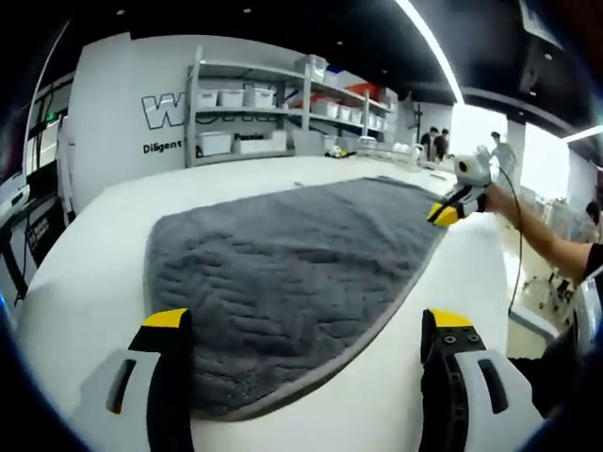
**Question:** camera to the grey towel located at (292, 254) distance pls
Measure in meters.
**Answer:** 0.21 meters.

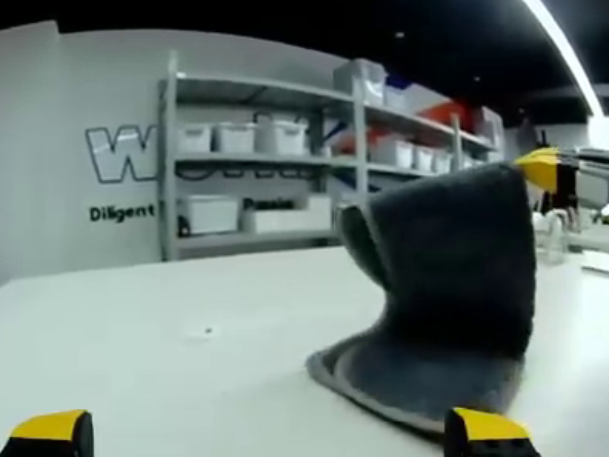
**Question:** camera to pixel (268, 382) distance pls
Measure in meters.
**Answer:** 0.26 meters.

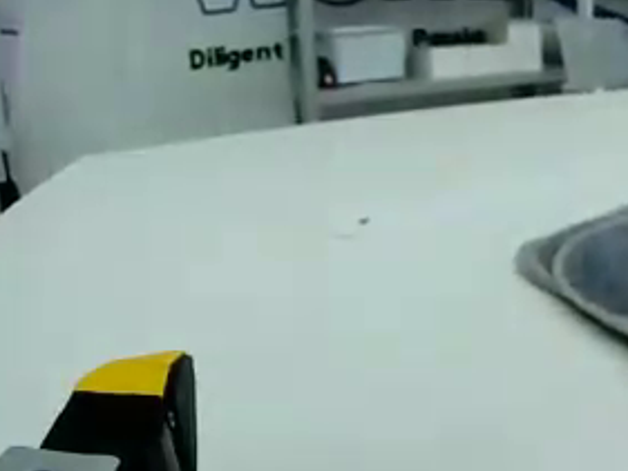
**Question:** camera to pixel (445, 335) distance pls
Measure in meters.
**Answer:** 0.24 meters.

